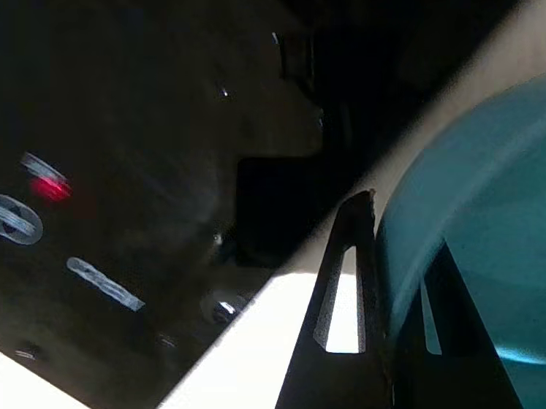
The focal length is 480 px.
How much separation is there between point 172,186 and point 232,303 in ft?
0.132

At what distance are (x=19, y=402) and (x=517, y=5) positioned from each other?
0.199m

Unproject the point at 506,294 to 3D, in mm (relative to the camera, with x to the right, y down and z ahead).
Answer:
(77, 30, 148)

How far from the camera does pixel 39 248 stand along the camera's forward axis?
0.146 m

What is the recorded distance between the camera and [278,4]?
122mm

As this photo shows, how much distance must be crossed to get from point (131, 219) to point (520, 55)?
0.118 m

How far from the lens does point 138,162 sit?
0.448 feet

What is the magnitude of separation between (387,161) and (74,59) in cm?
8.6

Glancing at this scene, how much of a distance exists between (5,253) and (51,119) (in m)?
0.044

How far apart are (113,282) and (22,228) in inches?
1.13

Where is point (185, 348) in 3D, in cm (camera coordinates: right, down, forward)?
(-2.8, 4.6, 15.5)

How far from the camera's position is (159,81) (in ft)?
0.425

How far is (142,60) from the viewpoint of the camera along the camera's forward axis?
12.8 cm

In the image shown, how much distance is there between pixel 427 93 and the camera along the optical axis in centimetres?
12.7

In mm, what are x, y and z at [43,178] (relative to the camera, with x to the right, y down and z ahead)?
(-62, -7, 139)

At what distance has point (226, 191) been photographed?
0.453 ft

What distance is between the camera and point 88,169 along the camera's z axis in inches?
5.43

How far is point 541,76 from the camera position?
0.126m
